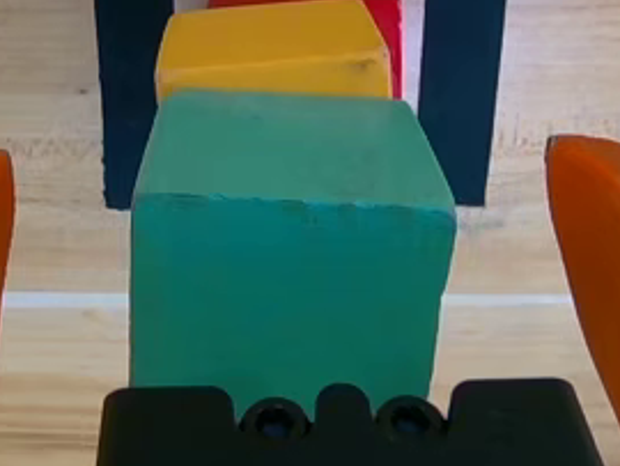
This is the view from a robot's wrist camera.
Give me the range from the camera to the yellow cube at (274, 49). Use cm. 15.2
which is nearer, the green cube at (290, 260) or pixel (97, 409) green cube at (290, 260)
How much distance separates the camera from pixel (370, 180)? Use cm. 11.8
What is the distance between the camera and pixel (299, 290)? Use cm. 11.8
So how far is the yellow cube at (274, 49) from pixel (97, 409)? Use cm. 16.0
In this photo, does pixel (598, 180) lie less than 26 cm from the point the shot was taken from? Yes
